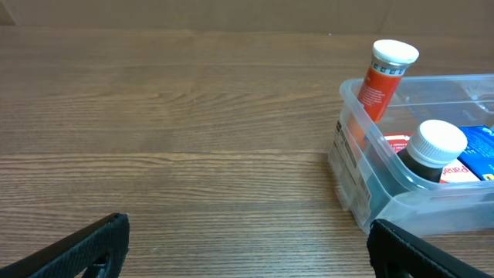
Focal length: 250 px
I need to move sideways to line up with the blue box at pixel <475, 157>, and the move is 0.24 meters right.
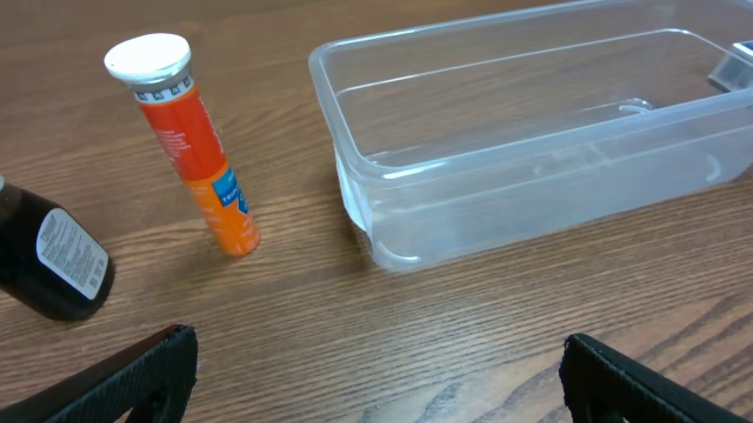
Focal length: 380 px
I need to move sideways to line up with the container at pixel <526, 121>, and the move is 0.13 meters right.
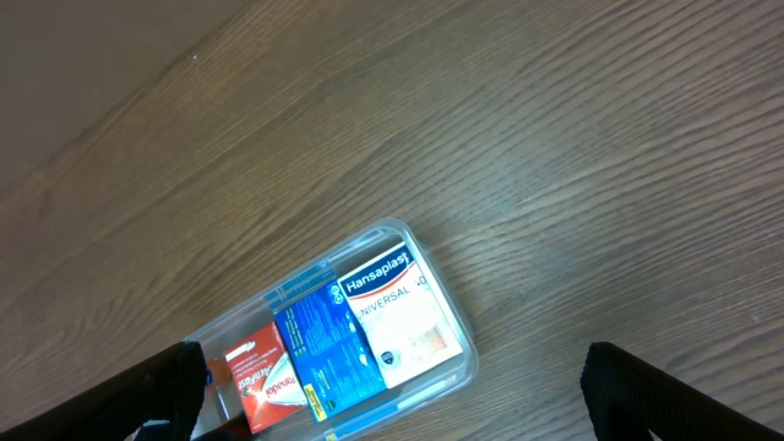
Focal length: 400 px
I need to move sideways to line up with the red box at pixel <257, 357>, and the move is 0.13 meters left.
